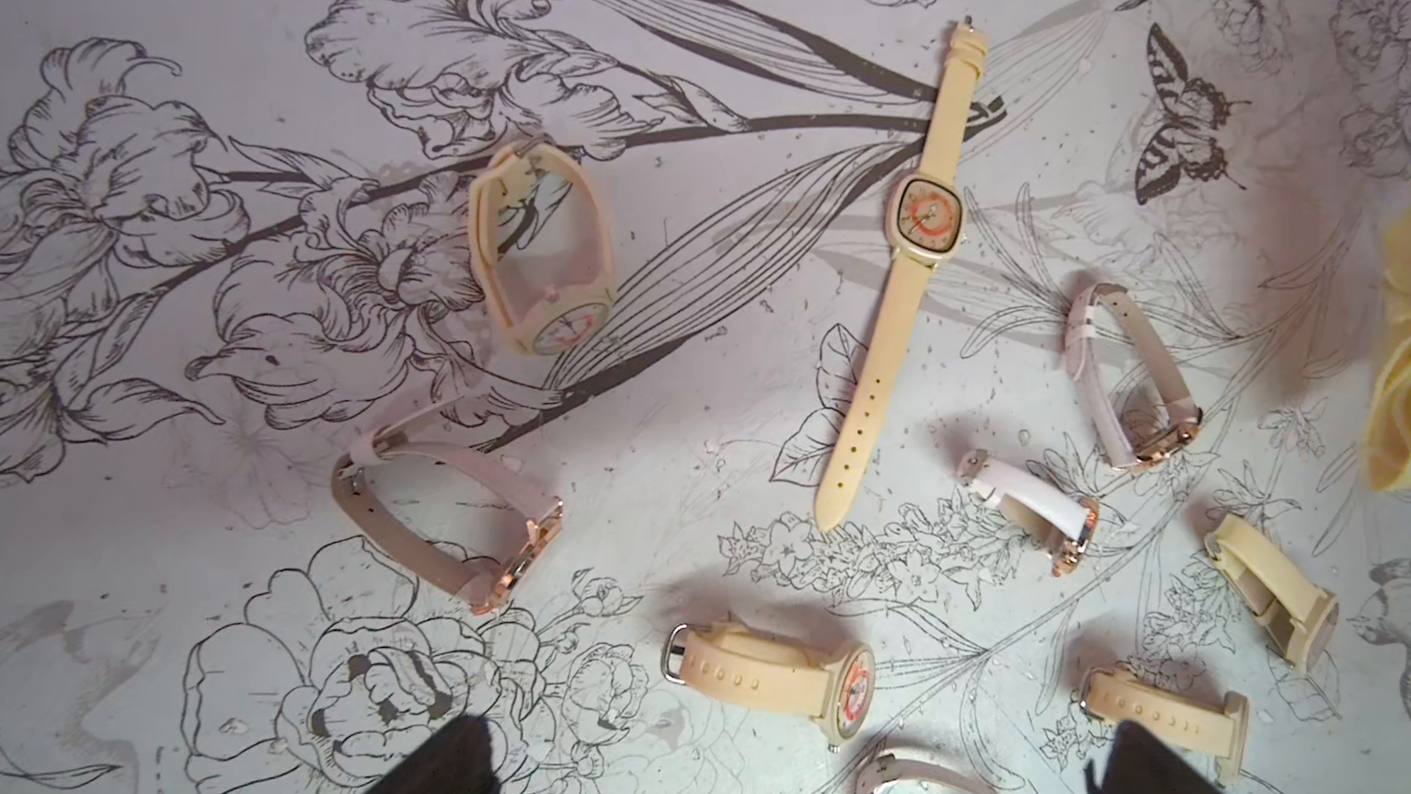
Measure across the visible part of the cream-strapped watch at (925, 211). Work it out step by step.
Physical size: about 20.2 cm
Edge pixels: (856, 494), (971, 27)
Apparent size = sqrt((971 - 856)^2 + (494 - 27)^2) = 481 px
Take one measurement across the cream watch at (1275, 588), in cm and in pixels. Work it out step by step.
Physical size: about 6.8 cm
Edge pixels: (1219, 527), (1327, 644)
Apparent size = sqrt((1327 - 1219)^2 + (644 - 527)^2) = 159 px
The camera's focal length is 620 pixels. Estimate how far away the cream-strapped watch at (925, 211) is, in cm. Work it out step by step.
Depth = focal length * physical size / apparent size = 620 * 20.2 / 481 = 26.0 cm
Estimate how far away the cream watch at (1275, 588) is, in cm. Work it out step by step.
Depth = focal length * physical size / apparent size = 620 * 6.8 / 159 = 26.5 cm
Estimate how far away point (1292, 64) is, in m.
0.333
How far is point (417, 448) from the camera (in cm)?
19.7
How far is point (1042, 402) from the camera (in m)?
0.274
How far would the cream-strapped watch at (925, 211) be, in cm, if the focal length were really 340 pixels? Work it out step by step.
Depth = focal length * physical size / apparent size = 340 * 20.2 / 481 = 14.3 cm
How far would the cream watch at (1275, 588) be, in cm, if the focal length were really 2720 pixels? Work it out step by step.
Depth = focal length * physical size / apparent size = 2720 * 6.8 / 159 = 116.3 cm
